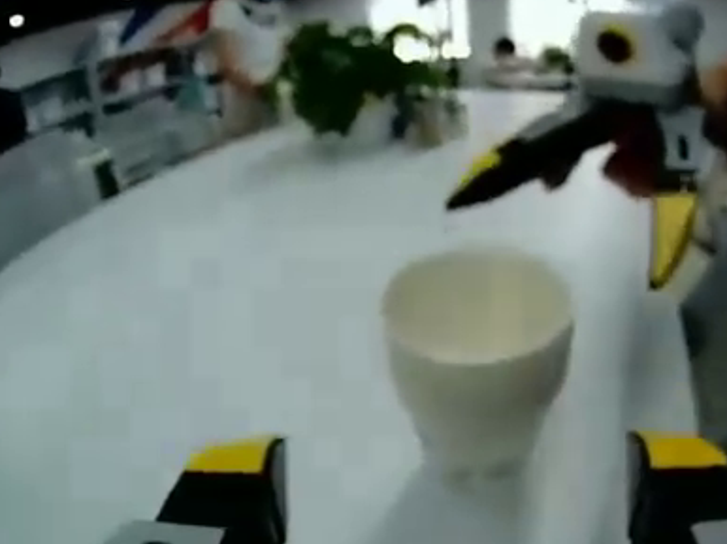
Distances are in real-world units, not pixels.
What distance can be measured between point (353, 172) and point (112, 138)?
272.1 centimetres

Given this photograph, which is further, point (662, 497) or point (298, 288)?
point (298, 288)

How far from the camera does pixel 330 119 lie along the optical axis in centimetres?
77.3

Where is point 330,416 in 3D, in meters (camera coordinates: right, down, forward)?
(-0.024, 0.092, 0.246)

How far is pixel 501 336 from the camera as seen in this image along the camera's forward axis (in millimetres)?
128

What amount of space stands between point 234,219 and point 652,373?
0.566 meters

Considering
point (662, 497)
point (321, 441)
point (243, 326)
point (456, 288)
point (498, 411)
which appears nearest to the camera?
point (662, 497)

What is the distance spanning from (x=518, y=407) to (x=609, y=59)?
0.208 metres

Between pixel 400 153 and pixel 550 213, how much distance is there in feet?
1.348

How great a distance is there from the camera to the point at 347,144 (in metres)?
0.839

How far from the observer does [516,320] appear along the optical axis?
13.2cm

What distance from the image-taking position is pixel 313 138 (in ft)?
3.600

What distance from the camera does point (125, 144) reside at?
245.0cm

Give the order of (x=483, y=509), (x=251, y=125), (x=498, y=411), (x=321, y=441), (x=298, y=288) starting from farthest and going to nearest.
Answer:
(x=251, y=125), (x=298, y=288), (x=321, y=441), (x=483, y=509), (x=498, y=411)

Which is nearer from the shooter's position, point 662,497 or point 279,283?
point 662,497

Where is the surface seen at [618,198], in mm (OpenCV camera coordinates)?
(352, -105, 471)

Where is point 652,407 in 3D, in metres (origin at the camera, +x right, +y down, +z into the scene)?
(0.177, 0.088, 0.193)

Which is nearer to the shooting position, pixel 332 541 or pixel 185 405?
pixel 332 541

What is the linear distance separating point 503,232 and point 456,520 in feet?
1.081

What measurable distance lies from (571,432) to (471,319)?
126 millimetres

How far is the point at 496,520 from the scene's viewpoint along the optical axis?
0.164 m

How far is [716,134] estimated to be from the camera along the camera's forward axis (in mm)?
177

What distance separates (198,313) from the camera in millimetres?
377
